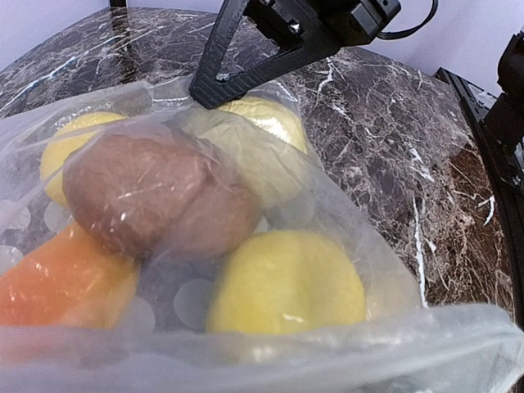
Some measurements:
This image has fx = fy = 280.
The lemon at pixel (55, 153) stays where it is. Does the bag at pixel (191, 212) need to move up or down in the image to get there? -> Up.
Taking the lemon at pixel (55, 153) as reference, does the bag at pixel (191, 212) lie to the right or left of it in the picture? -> Right.
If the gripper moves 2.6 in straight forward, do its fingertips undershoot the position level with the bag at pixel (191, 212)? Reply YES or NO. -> NO.
